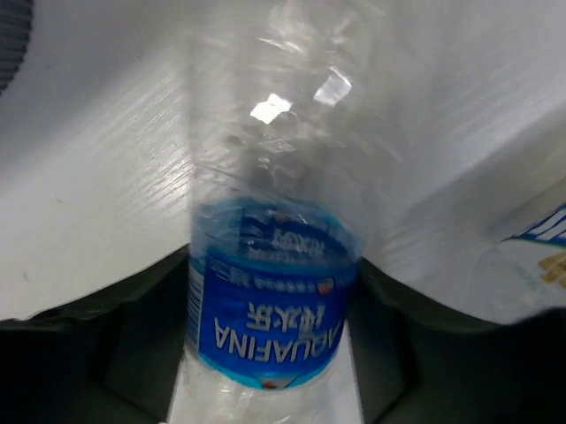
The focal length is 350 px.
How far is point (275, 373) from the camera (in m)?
0.109
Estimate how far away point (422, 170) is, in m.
0.139
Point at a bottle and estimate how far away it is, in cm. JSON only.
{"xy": [286, 81], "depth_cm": 13.5}
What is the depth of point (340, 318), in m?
0.117
